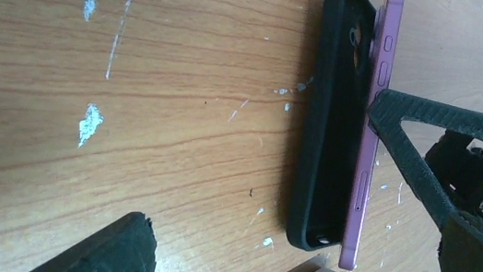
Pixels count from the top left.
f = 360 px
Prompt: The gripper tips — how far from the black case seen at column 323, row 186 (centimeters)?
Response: About 11.3 centimeters from the black case seen at column 323, row 186.

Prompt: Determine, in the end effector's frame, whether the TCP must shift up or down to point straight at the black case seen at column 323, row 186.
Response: To aim directly at the black case seen at column 323, row 186, the end effector must shift, in its own frame, down.

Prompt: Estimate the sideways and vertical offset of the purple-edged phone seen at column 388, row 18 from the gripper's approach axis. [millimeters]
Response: To center the purple-edged phone seen at column 388, row 18 on the tool axis, the gripper moves 43 millimeters to the right and 36 millimeters up.

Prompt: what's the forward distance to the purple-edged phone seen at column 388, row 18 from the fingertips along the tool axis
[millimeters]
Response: Around 99 millimeters forward.

